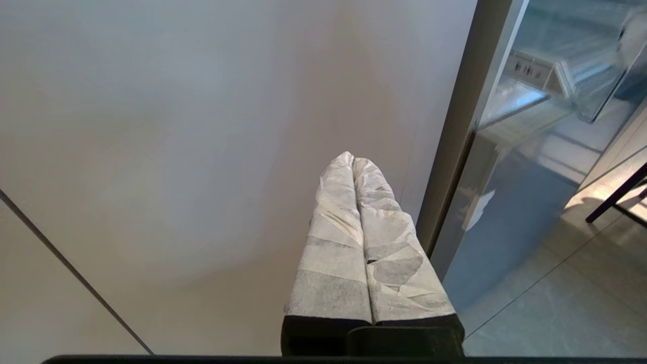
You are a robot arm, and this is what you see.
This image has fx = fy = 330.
(1) Depth to the spot at pixel (592, 249), please.
[a] 76 cm
[b] 329 cm
[c] 124 cm
[d] 202 cm
Solution: [c] 124 cm
(2) What's the z-distance of the spot at pixel (89, 129) from the camera?
[a] 149 cm
[b] 25 cm
[c] 46 cm
[d] 83 cm
Solution: [b] 25 cm
(3) Does the spot at pixel (355, 144) sit beyond the 90 cm mark from the camera?
[a] No
[b] Yes
Solution: [a] No
(4) The spot at pixel (537, 96) or the spot at pixel (489, 291), farther from camera?
[a] the spot at pixel (489, 291)
[b] the spot at pixel (537, 96)
Solution: [a] the spot at pixel (489, 291)
